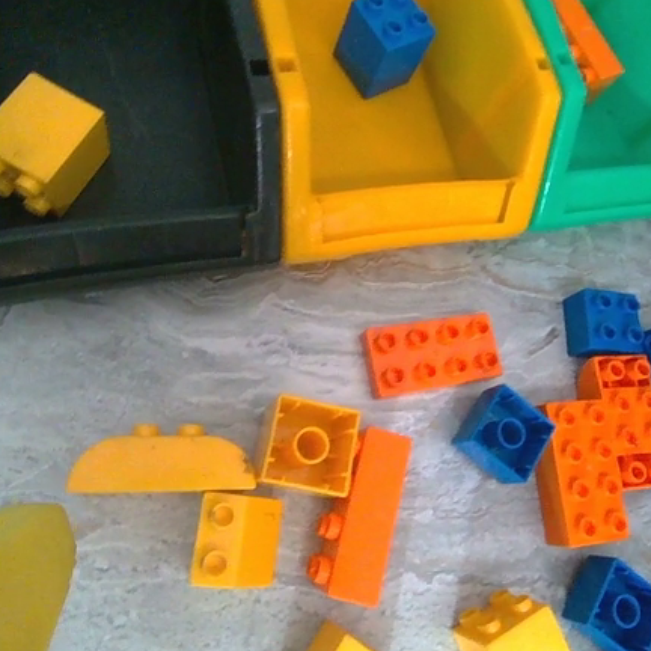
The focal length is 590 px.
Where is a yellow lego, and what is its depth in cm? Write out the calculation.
Position in the image: (41, 145)
Opposite edges: (2, 195), (78, 98)
Span in the image = sqrt((78 - 2)**2 + (195 - 98)**2) = 123 px
Physical span ~ 5.0 cm
Depth = focal length * physical span / span in the image = 590 * 5.0 / 123 = 24.0 cm
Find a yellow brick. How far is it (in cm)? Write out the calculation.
Position in the image: (510, 638)
Opposite edges: (454, 633), (561, 633)
Span in the image = 561 - 454 = 107 px
Physical span ~ 4.2 cm
Depth = focal length * physical span / span in the image = 590 * 4.2 / 107 = 23.2 cm
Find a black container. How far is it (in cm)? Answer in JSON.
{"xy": [151, 35], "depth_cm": 28.8}
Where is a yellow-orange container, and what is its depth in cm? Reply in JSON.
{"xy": [436, 160], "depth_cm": 31.4}
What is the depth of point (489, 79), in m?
0.279
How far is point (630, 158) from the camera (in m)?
0.355
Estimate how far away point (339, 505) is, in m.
0.231
